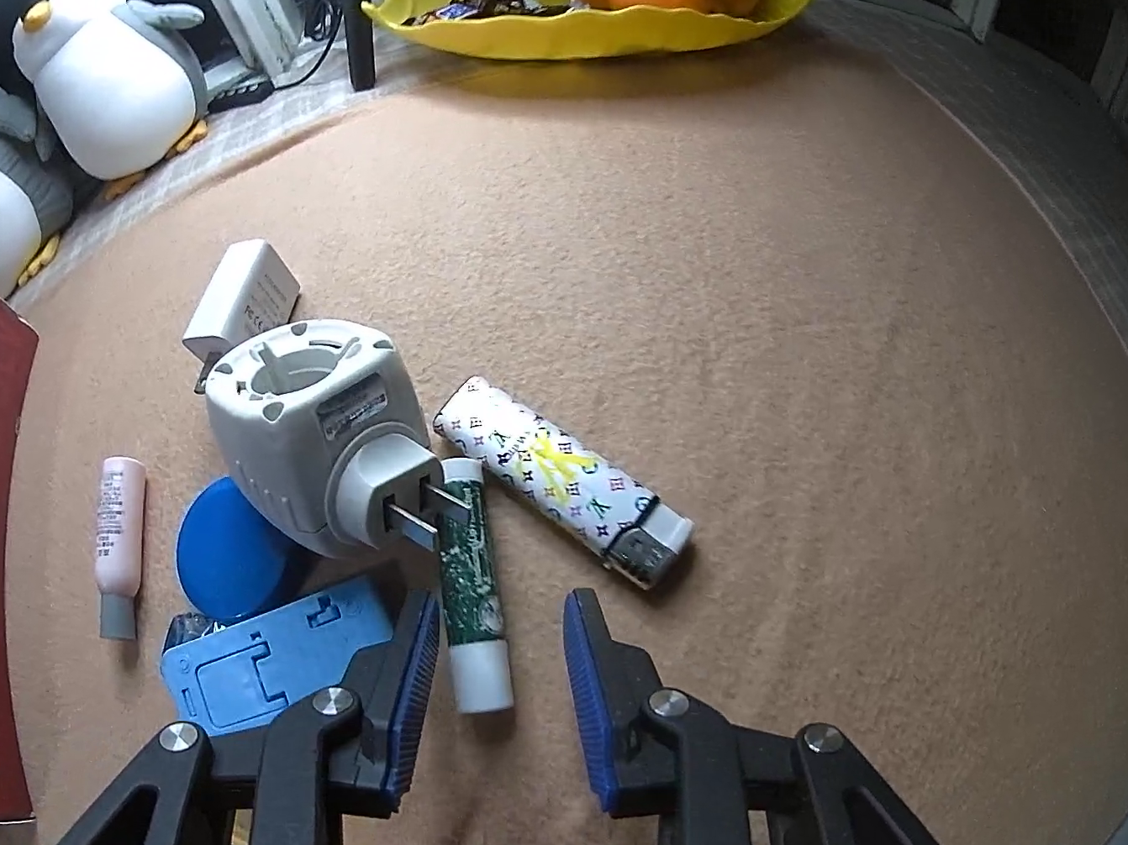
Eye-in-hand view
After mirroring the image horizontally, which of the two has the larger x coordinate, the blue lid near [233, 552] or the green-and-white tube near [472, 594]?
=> the blue lid
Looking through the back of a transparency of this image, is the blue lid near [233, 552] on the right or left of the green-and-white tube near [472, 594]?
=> right
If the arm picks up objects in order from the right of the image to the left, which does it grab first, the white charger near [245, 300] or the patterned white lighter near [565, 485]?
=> the patterned white lighter
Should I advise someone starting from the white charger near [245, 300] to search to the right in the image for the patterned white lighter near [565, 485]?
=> yes
